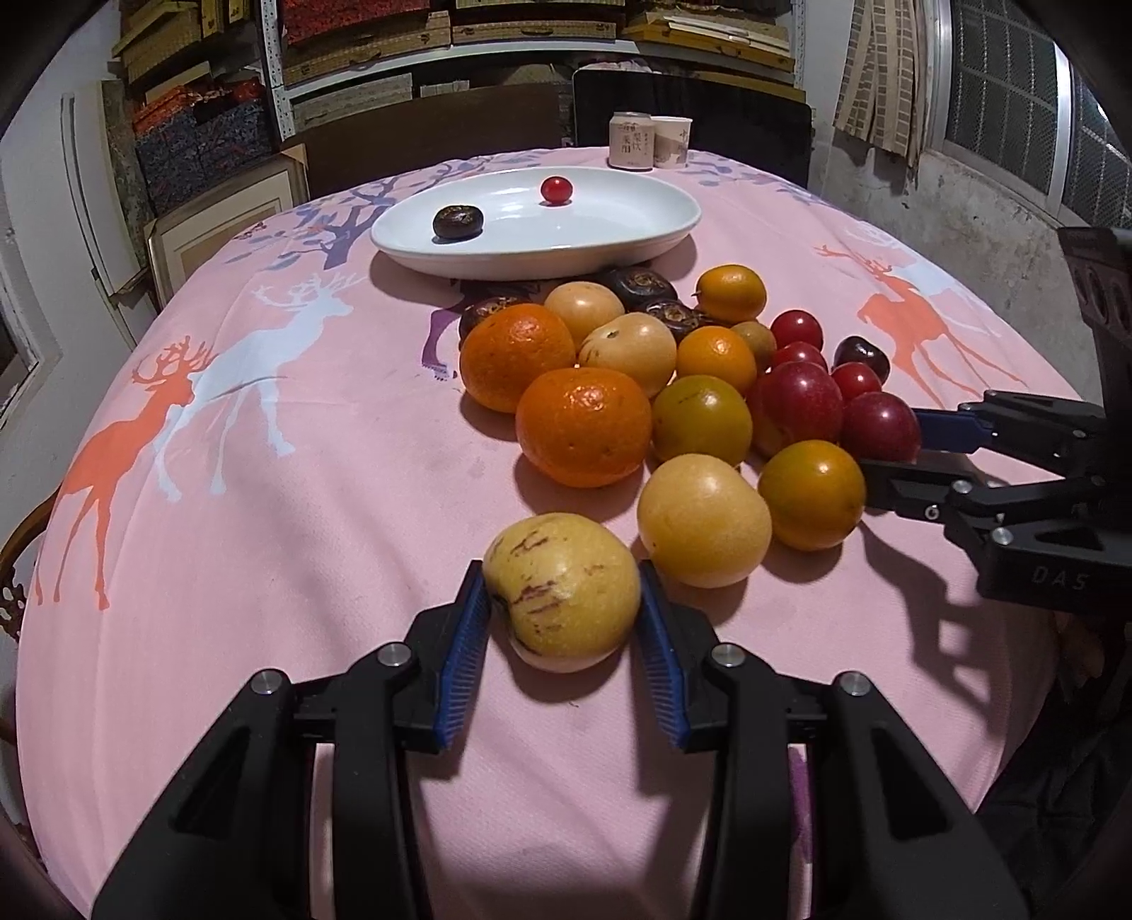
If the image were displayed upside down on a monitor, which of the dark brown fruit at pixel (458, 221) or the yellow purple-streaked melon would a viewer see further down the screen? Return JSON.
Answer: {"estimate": "the dark brown fruit"}
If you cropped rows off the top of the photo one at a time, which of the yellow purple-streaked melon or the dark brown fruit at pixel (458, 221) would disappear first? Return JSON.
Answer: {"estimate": "the dark brown fruit"}
